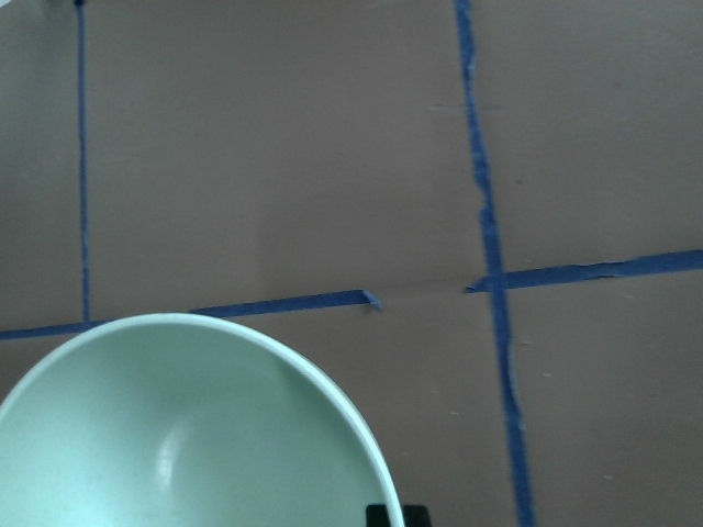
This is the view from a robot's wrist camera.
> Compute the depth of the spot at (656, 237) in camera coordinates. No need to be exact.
27 centimetres
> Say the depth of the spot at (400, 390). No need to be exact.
33 centimetres
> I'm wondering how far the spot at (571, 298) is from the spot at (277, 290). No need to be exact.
21 centimetres
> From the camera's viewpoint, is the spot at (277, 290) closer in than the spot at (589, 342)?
no
